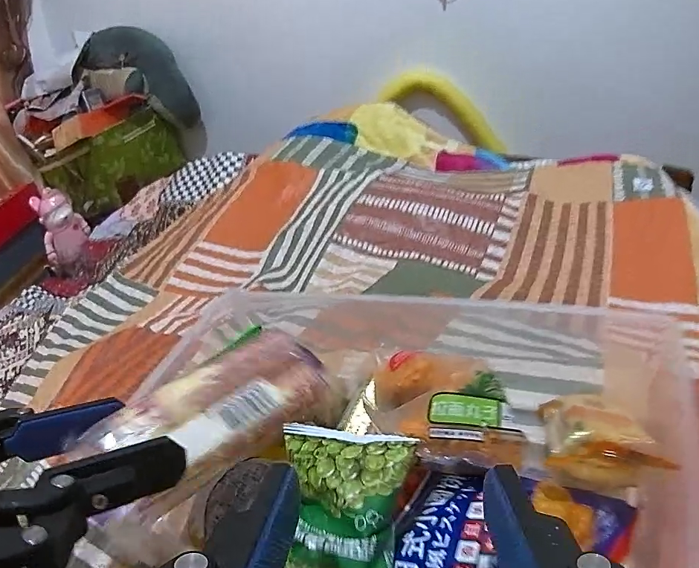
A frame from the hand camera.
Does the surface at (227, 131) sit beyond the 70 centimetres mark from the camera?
Yes
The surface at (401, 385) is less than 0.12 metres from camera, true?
No
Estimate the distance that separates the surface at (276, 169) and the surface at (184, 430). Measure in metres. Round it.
~0.59 metres
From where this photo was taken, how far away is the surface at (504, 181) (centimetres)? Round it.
~61 centimetres
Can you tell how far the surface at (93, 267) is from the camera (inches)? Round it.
~36 inches
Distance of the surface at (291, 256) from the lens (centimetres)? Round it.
~57 centimetres
